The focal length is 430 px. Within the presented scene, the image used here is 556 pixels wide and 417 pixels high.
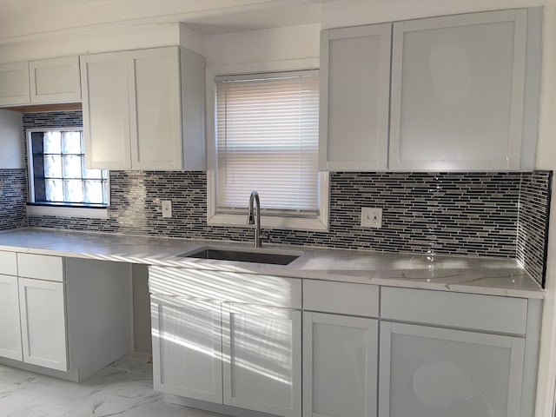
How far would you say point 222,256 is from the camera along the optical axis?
8.81 feet

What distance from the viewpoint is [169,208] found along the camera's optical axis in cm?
294

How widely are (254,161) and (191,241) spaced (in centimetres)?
69

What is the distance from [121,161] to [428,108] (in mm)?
1826

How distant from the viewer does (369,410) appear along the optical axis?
1.99m

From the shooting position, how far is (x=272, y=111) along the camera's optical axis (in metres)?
2.66

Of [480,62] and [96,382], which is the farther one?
[96,382]

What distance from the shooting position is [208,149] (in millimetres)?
2795

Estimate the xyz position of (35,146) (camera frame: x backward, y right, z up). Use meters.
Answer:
(-3.38, -1.93, 0.49)

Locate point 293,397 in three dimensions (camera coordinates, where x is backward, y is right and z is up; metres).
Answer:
(-2.11, 0.08, -0.94)

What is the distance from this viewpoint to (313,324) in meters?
2.04

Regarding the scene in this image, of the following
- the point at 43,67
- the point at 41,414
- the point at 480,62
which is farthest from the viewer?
the point at 43,67

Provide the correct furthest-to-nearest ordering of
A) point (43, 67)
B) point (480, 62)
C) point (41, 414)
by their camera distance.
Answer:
point (43, 67)
point (41, 414)
point (480, 62)

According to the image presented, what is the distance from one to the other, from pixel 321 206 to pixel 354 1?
113 centimetres

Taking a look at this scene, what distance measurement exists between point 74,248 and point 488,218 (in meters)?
2.38

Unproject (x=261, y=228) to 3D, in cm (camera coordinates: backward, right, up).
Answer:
(-272, -11, -13)

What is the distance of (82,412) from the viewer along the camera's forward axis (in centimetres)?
238

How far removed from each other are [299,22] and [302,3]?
287 mm

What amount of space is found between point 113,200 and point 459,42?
243cm

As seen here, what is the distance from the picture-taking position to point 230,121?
9.05 ft

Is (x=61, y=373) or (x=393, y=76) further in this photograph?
(x=61, y=373)

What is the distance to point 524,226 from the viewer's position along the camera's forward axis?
2092mm

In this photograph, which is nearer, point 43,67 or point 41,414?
point 41,414
